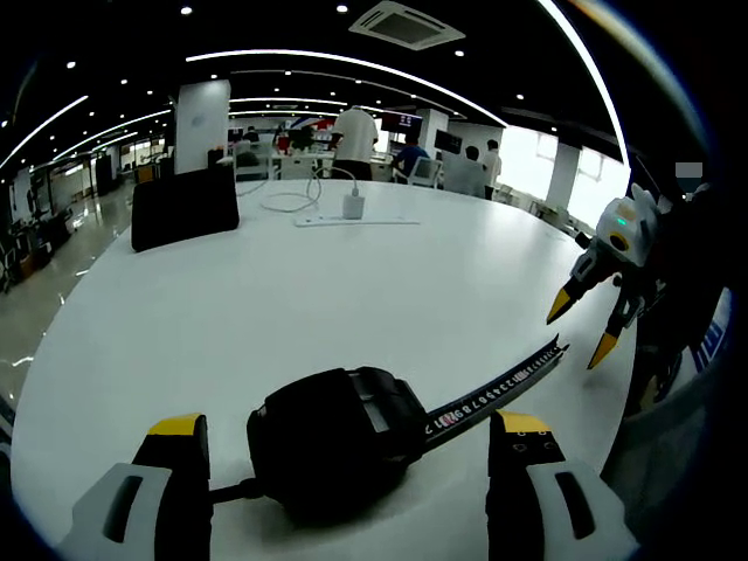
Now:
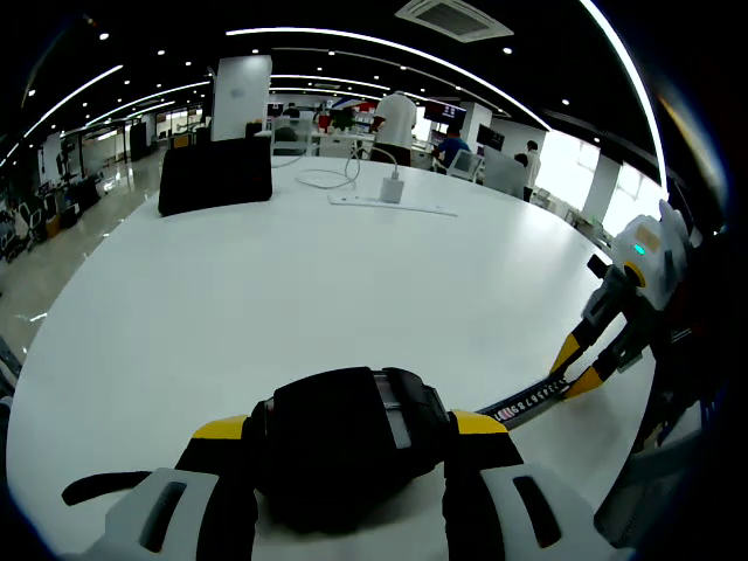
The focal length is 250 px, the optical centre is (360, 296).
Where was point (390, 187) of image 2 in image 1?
[352, 204]
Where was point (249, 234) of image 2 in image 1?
[221, 263]
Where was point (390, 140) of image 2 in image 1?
[349, 156]
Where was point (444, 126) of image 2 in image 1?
[402, 136]
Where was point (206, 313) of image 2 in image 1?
[190, 343]
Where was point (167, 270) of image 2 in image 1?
[148, 305]
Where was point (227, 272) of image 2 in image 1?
[205, 302]
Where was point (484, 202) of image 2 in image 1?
[446, 206]
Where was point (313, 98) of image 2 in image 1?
[272, 120]
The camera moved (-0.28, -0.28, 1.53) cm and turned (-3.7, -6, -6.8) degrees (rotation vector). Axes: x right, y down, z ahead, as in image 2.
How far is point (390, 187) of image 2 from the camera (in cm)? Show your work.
Match in image 1: (352, 204)
Lens distortion: too large to triangulate
Estimated depth ~ 47.0 cm
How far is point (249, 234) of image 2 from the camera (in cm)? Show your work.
Match in image 1: (221, 263)
Lens distortion: too large to triangulate
Estimated depth ~ 31.7 cm
